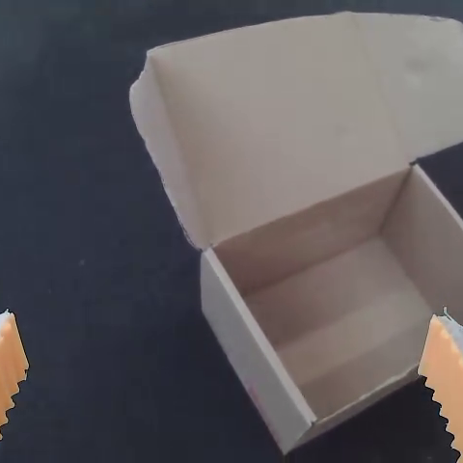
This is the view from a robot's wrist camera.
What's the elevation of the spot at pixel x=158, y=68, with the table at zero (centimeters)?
15.9 cm
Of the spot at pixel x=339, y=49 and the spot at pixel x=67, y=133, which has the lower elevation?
The spot at pixel x=67, y=133
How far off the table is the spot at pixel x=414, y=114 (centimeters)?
12.3 cm
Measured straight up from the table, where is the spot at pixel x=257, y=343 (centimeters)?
8.5 cm
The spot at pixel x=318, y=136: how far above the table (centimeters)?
11.5 cm
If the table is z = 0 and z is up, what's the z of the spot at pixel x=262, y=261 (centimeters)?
4.3 cm
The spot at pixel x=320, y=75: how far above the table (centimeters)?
13.9 cm
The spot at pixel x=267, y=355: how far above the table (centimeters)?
8.8 cm
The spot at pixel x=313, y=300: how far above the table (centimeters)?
0.0 cm
